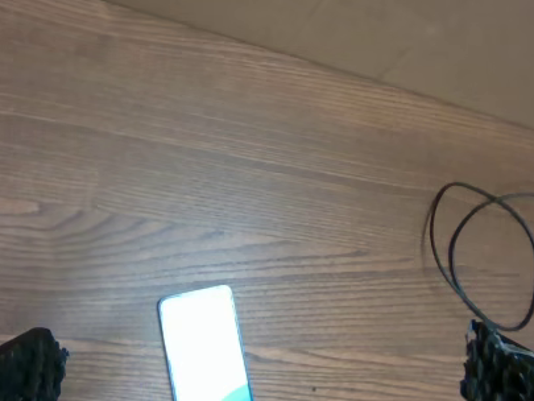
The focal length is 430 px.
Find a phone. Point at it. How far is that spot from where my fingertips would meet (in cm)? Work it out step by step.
Where the fingertips would meet: pixel (263, 350), depth ≈ 9.5 cm
Phone: pixel (203, 343), depth ≈ 42.7 cm
Forward = object depth − fingertip depth = 42.7 − 9.5 = 33.2 cm
Right of the fingertips ≈ -6.3 cm
Down from the fingertips ≈ 11.1 cm
Distance = √(forward² + right² + down²) = √(33.2² + (-6.3)² + 11.1²) = 35.6 cm
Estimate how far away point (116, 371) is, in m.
0.398
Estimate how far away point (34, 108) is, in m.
0.439
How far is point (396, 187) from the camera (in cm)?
58.3
